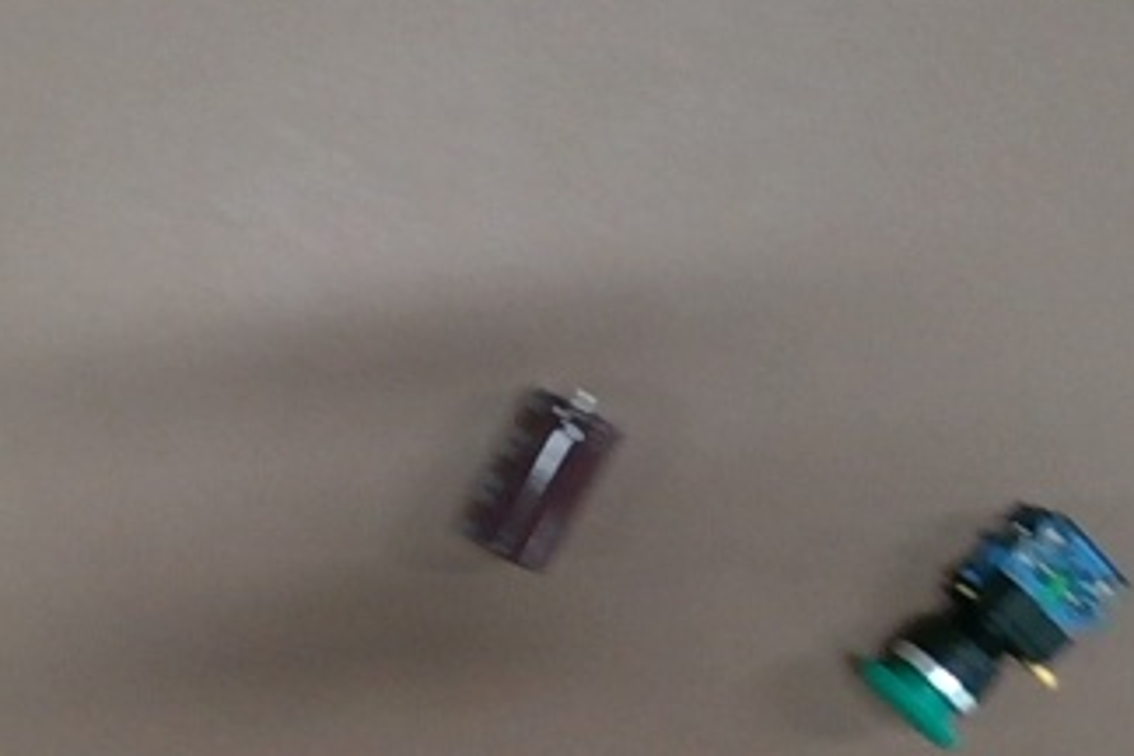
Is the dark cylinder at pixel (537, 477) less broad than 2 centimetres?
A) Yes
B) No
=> B
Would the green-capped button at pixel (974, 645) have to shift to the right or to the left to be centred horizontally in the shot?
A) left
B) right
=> A
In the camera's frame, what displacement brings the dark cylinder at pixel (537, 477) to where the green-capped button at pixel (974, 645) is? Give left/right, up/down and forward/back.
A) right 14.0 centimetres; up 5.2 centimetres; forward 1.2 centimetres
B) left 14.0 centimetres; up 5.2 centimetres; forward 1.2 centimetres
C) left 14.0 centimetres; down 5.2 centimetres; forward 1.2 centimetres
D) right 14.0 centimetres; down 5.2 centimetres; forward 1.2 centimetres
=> D
